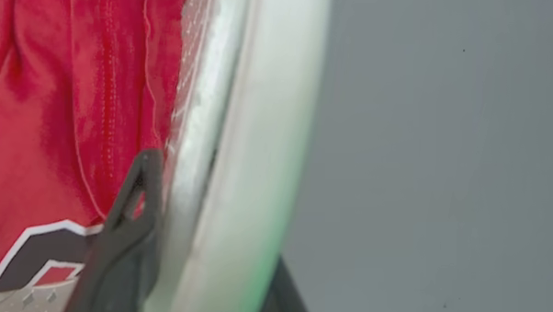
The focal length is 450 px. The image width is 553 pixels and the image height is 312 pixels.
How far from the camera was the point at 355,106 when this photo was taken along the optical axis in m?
0.474

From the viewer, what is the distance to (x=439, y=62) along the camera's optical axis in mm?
496

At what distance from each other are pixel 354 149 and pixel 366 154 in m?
0.012

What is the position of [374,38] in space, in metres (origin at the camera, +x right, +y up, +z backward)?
(0.095, 0.120, -0.483)

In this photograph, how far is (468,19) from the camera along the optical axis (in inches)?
19.90

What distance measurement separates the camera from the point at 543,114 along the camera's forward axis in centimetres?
51.5

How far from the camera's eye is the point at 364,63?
48.0 cm

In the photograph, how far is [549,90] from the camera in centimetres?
52.0

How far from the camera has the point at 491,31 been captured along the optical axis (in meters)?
0.511

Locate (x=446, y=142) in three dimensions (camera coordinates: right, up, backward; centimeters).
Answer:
(16.3, 1.5, -49.0)

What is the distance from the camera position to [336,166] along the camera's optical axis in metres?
0.460

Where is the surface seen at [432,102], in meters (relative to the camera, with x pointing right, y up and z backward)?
(0.150, 0.054, -0.491)

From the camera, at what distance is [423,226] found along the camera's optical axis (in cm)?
46.1
